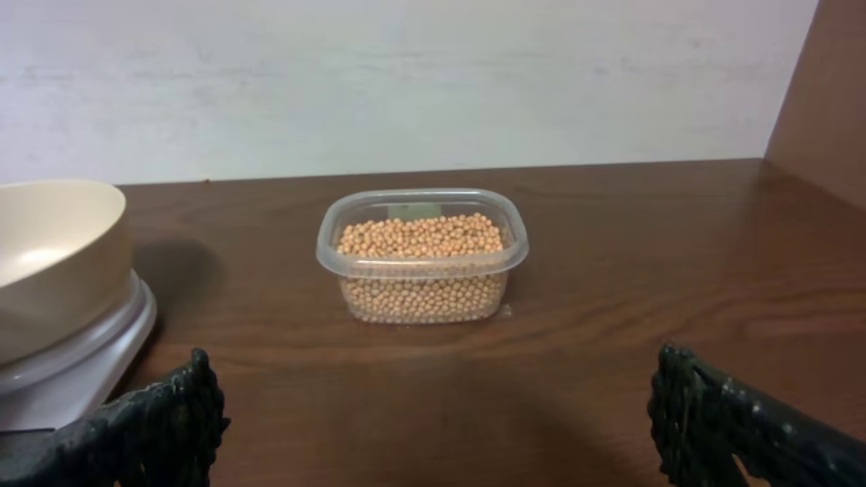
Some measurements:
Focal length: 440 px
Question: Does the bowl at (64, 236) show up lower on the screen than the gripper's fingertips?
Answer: No.

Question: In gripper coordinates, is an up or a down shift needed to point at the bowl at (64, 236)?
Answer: It's down.

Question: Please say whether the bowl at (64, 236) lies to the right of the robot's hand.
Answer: No

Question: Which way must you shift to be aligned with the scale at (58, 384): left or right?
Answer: Left!

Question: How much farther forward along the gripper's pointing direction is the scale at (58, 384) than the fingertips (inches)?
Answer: Roughly 5 inches ahead of the tips.

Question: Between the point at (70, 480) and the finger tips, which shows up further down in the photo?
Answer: The point at (70, 480) is further down in the photo.

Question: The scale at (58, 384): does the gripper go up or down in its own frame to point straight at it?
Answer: It's down.

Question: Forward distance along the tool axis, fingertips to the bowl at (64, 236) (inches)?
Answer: 10 inches along the approach axis.

